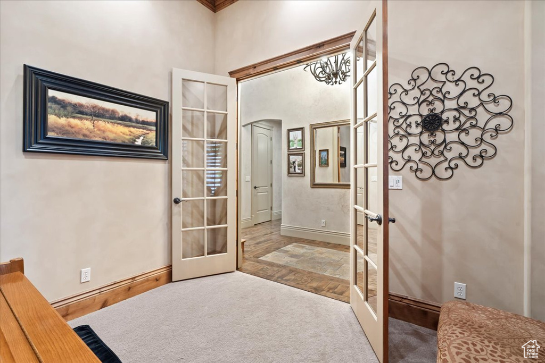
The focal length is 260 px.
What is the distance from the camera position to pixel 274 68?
9.62ft

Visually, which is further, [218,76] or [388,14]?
[218,76]

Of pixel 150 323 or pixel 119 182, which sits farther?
pixel 119 182

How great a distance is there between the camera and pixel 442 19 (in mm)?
1947

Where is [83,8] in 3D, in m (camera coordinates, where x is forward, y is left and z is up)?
(2.16, 1.57, 1.44)

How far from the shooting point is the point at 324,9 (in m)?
2.53

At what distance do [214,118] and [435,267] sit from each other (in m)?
2.64

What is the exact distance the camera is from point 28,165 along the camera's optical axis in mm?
1890

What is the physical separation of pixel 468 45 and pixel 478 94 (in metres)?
0.37

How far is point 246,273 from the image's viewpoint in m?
3.12

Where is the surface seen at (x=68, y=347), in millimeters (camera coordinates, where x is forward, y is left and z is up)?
(582, 455, -372)

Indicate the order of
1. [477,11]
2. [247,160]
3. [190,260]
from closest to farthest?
1. [477,11]
2. [190,260]
3. [247,160]

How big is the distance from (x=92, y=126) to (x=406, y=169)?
8.65 ft

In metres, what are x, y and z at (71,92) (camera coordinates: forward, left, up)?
(2.08, 1.61, 0.71)

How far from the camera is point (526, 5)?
1.68 meters

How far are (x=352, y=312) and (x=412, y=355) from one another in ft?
1.92

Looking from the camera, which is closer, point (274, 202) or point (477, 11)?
point (477, 11)

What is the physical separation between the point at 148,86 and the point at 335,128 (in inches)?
122

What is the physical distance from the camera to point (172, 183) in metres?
2.81

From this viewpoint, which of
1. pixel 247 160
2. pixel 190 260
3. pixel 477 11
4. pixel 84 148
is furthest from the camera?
pixel 247 160

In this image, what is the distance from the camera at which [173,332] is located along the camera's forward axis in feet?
6.27

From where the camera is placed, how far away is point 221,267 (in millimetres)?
3047

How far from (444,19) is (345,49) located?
787 millimetres
